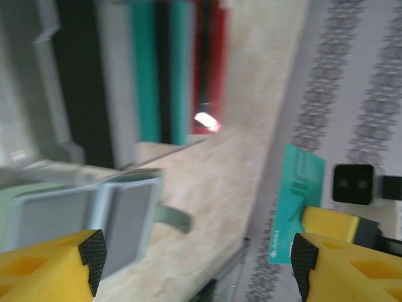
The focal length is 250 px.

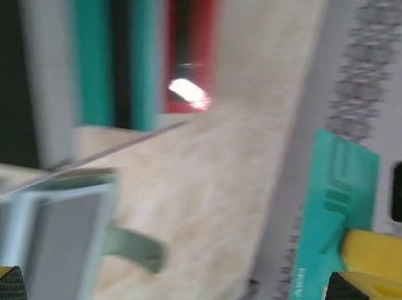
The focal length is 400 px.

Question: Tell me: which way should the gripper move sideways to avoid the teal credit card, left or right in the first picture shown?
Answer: Left.

